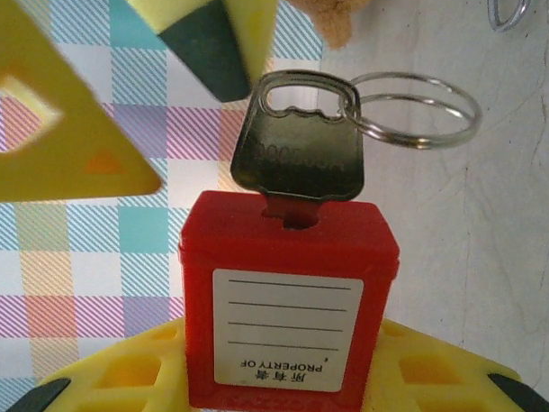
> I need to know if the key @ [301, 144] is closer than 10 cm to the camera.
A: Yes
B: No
A
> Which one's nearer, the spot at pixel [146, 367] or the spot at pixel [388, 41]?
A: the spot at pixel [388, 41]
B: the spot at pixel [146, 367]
B
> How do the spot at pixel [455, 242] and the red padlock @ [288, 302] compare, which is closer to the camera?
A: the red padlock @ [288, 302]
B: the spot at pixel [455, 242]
A
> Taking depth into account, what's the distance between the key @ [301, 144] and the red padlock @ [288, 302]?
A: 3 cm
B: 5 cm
A
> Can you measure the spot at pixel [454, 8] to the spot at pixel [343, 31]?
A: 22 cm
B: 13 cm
B
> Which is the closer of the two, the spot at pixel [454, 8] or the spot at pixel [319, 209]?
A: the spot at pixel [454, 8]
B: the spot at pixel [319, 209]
B
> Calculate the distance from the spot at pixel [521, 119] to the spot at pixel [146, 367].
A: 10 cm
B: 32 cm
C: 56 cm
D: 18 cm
D
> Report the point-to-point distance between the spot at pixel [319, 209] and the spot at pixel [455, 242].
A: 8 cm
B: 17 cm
B
